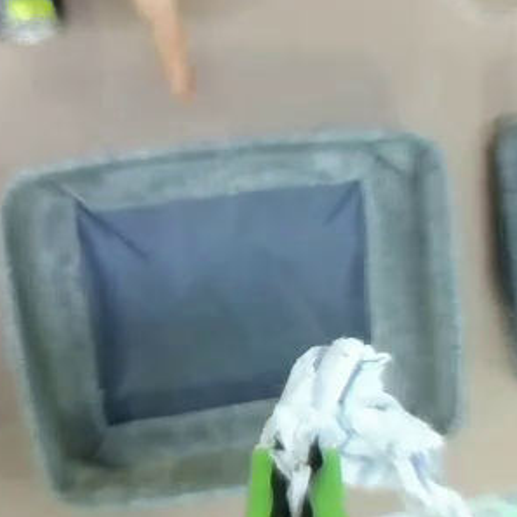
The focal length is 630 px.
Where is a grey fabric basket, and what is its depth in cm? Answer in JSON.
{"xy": [369, 190], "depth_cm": 45.0}
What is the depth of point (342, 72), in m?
0.440
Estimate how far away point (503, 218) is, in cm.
46.2
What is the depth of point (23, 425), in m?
0.449
